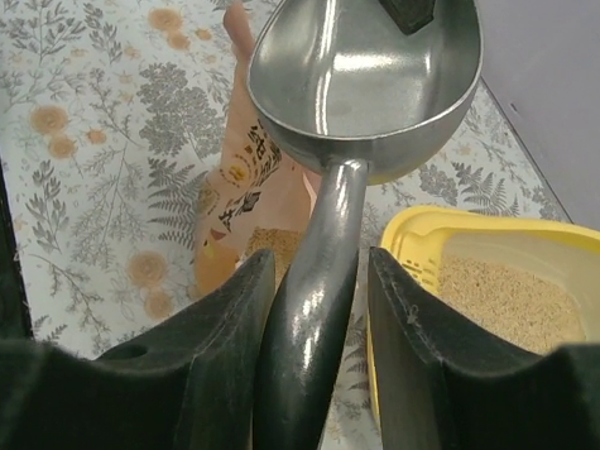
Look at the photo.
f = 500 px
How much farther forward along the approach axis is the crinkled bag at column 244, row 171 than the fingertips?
24.0 centimetres
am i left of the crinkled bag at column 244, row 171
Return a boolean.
false
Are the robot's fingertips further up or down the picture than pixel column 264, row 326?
up
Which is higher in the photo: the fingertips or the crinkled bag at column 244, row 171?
the crinkled bag at column 244, row 171
